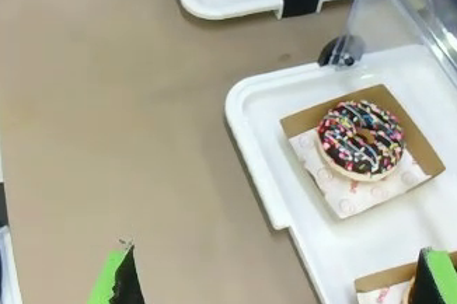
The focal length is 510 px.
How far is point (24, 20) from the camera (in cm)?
62.0
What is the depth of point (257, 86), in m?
0.568
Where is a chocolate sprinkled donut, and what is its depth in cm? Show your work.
Location: (360, 137)
Endpoints: (326, 116), (397, 163)
Apparent size = √((397 - 326)² + (163 - 116)²) = 85 px
True size ≈ 9.1 cm
Depth = focal length · true size / apparent size = 510 · 9.1 / 85 = 54.6 cm
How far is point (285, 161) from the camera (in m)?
0.533
